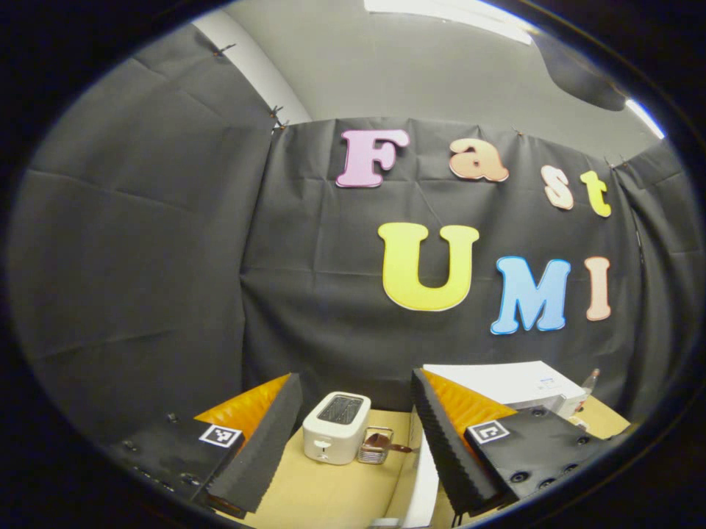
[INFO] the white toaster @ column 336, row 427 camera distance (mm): 415
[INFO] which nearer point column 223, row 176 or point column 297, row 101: point column 223, row 176
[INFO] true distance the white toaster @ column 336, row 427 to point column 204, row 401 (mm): 492
